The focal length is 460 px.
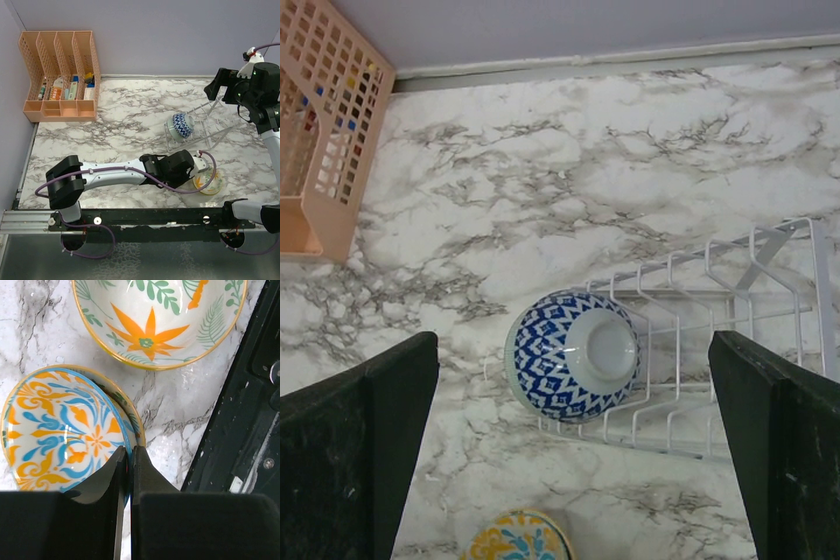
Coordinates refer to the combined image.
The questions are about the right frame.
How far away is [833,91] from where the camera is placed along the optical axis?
49.2 centimetres

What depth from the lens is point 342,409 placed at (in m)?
0.096

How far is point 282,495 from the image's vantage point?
0.256 feet

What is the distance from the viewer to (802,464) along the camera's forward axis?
0.272 feet

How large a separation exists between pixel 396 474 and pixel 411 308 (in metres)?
0.512

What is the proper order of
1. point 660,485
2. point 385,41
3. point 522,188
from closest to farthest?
point 660,485, point 522,188, point 385,41

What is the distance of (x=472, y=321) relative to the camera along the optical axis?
1.877ft

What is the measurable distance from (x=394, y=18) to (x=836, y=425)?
0.732m

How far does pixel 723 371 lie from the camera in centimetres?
13.2

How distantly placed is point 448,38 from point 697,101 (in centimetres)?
36.2

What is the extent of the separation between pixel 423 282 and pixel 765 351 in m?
0.548

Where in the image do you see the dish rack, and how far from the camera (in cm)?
(744,304), 46.6 cm

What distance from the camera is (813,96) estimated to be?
499 millimetres

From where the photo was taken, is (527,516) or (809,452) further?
(527,516)

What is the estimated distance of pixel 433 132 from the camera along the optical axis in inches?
26.73

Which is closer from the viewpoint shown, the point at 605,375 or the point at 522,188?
the point at 605,375

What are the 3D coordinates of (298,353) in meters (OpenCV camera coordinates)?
(-0.359, 0.102, 0.654)

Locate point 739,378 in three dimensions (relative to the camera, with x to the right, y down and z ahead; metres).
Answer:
(0.048, 0.026, 0.119)
